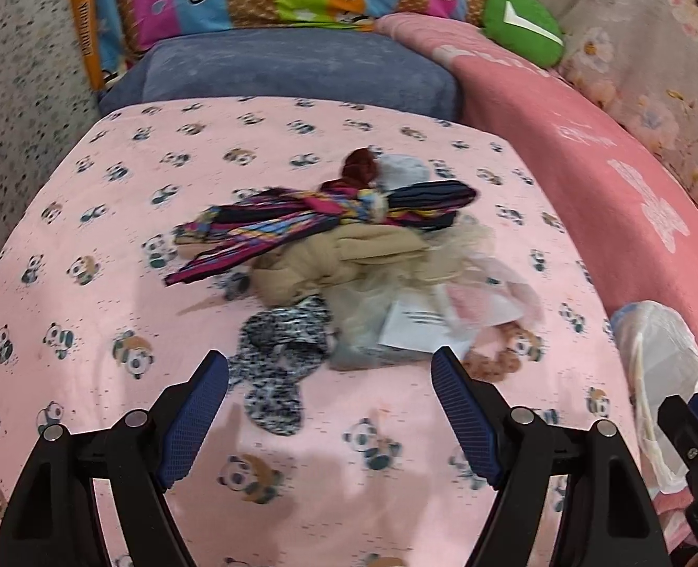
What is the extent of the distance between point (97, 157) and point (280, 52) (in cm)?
47.9

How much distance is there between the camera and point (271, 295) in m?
0.208

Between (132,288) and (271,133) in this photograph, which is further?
(271,133)

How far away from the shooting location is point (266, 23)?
66.7 cm

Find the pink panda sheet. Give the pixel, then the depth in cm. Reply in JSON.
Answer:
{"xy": [65, 264], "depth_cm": 20.9}

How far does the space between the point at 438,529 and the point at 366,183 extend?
25.2 cm

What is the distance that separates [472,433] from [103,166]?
426 millimetres

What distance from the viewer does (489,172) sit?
0.382m

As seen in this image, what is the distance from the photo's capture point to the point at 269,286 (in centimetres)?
20.5

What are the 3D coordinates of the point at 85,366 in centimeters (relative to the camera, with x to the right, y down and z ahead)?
(-18.8, 6.4, 17.0)

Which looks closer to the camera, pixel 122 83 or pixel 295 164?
pixel 295 164

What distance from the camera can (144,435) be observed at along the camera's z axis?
0.064 metres

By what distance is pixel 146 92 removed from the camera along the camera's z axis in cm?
43.1

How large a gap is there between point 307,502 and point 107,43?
997 millimetres

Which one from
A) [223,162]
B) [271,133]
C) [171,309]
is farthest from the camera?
[271,133]

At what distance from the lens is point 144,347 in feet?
0.623

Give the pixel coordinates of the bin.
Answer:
(657,338)

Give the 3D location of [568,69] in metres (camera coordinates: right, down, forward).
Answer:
(0.883, -0.806, 0.827)

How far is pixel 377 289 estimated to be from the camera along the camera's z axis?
0.695 feet
